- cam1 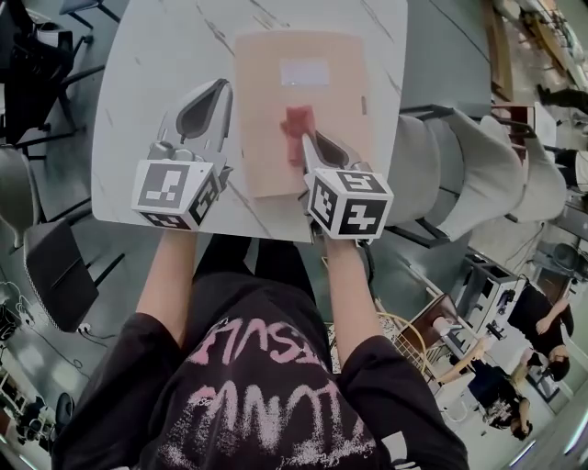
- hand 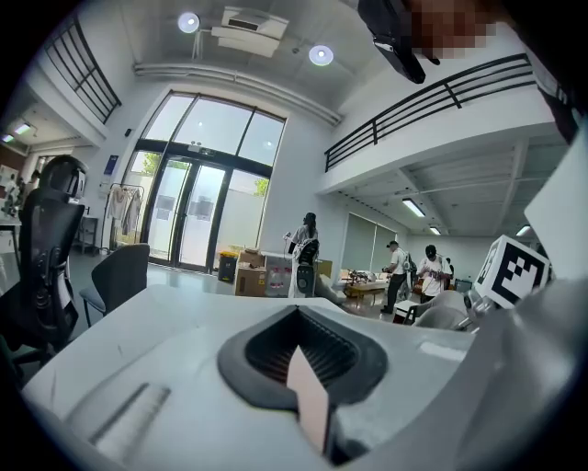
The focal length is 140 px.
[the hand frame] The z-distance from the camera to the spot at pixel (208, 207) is 2.64 metres.
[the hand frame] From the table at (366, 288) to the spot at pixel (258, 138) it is 4.84 metres.
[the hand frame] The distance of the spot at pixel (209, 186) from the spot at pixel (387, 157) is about 3.37 metres.
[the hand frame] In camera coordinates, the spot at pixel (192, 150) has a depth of 2.35 metres.
